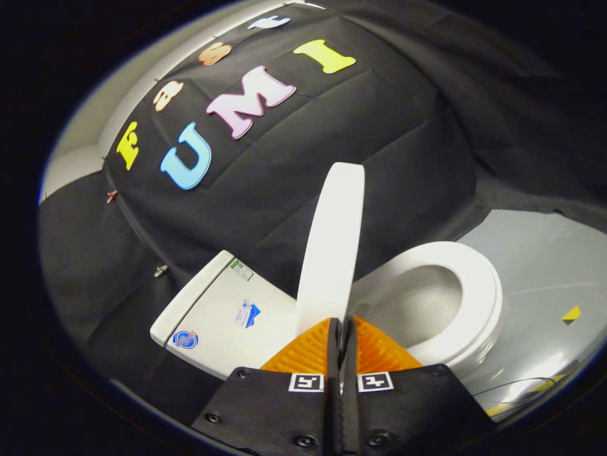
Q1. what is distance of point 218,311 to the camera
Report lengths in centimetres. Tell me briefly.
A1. In this image, the depth of point 218,311 is roughly 36.4 cm.

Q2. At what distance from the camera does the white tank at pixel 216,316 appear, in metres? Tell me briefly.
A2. The white tank at pixel 216,316 lies at roughly 0.350 m from the camera.

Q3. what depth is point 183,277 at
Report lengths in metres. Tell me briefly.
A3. The camera is separated from point 183,277 by 1.035 m.

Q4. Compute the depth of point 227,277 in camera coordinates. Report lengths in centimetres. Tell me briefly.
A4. Point 227,277 sits 45.7 cm from the camera.

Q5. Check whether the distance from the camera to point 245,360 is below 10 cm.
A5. No.

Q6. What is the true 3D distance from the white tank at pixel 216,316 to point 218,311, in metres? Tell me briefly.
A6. The distance separating the white tank at pixel 216,316 and point 218,311 is roughly 0.015 m.

